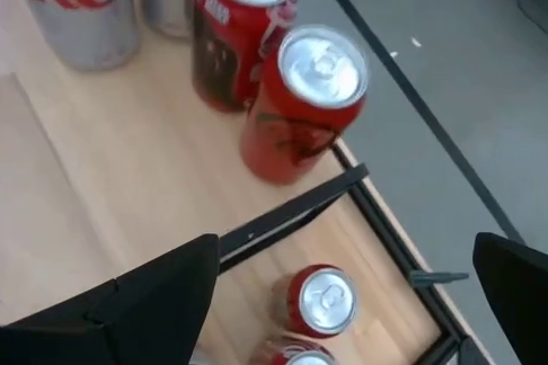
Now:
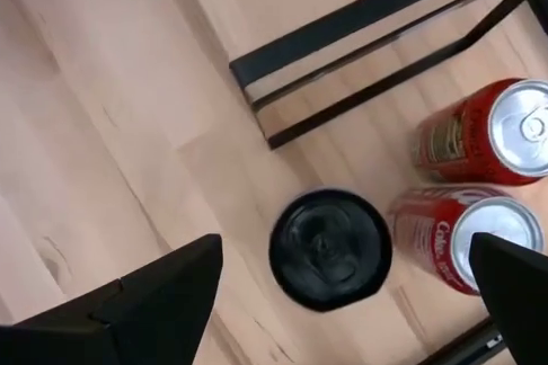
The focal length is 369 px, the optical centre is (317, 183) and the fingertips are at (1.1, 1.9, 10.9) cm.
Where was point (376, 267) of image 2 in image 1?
out of view
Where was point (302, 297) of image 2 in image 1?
out of view
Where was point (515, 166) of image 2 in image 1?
[319, 326]
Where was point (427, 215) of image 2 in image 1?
out of view
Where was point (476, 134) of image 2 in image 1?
[293, 305]
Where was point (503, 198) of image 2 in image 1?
[314, 351]
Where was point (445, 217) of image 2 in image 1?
out of view
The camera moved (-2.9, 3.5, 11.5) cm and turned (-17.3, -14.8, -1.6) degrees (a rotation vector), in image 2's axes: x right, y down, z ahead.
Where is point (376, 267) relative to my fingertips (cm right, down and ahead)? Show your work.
In image 1: out of view, so can't triangulate
Depth ~ 16.4 cm
Right of the camera = (x - centre x) * depth / focal length = (376 - 317) * 16.4 / 369 = 2.6 cm
Down from the camera = (y - centre y) * depth / focal length = (267 - 183) * 16.4 / 369 = 3.7 cm
Offset = (right, down, depth) - fingertips = (2.6, 3.7, 16.4) - (1.1, 1.9, 10.9) = (1.5, 1.8, 5.5) cm
Would closing now pinch that exact spot? no
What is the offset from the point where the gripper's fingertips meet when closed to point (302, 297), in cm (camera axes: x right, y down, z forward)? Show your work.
In image 1: out of view, so can't triangulate
Depth ~ 16.2 cm
Right of the camera = (x - centre x) * depth / focal length = (302 - 317) * 16.2 / 369 = -0.7 cm
Down from the camera = (y - centre y) * depth / focal length = (297 - 183) * 16.2 / 369 = 5.0 cm
Offset = (right, down, depth) - fingertips = (-0.7, 5.0, 16.2) - (1.1, 1.9, 10.9) = (-1.8, 3.1, 5.3) cm
Would closing now pinch that exact spot? no
